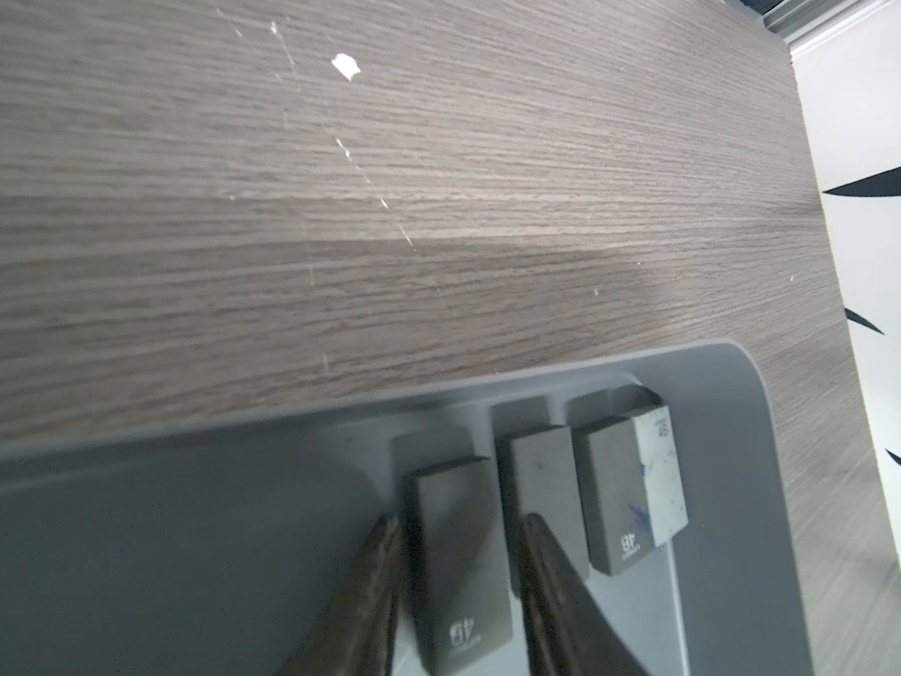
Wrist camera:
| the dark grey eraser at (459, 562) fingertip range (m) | 0.005 |
